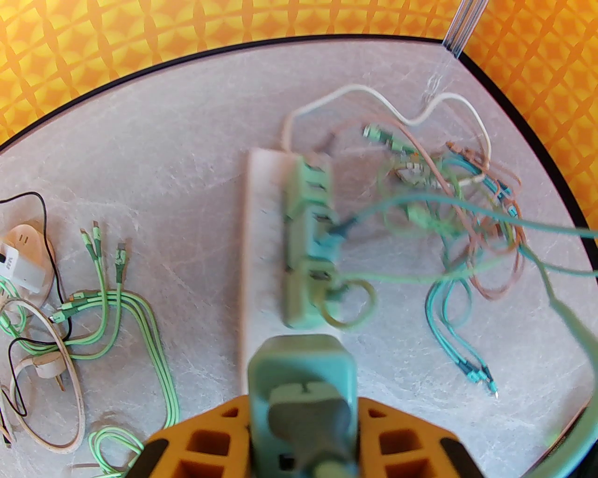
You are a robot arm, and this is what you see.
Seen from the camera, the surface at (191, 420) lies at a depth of 7 cm.
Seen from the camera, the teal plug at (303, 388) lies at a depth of 7 cm.
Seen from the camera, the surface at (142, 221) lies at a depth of 29 cm.
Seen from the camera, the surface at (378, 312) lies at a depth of 28 cm.
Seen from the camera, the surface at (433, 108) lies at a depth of 39 cm.
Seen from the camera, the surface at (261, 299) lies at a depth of 26 cm.
